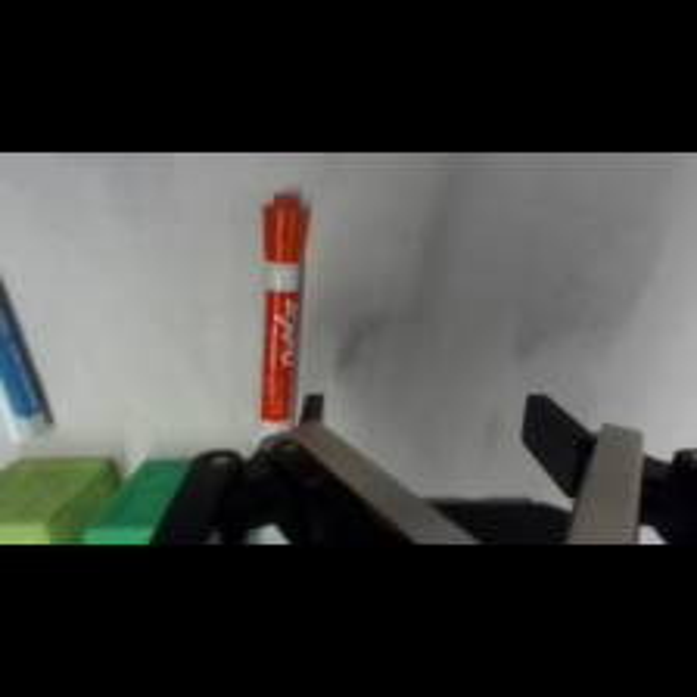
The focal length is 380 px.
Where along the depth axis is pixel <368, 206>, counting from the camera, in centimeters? I'd say 17.0 cm.
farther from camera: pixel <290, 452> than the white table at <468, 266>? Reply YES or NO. NO.
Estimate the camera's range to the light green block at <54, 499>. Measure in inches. The light green block at <54, 499> sits about 6.9 in away.
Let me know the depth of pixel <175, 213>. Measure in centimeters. I'd say 16.9 cm.
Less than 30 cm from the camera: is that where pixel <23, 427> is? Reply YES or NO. YES.
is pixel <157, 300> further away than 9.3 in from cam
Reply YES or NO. NO.
